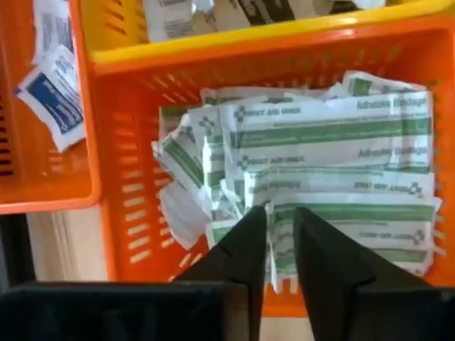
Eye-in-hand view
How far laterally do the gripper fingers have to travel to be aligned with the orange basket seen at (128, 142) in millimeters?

72 mm to the left.

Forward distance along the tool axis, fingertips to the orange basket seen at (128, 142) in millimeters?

50 mm.

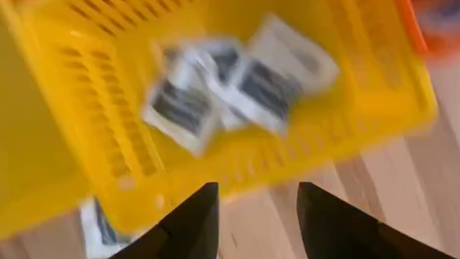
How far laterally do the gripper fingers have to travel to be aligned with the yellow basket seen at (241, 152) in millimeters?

6 mm to the left.

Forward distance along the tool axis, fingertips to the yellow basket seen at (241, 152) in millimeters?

70 mm.

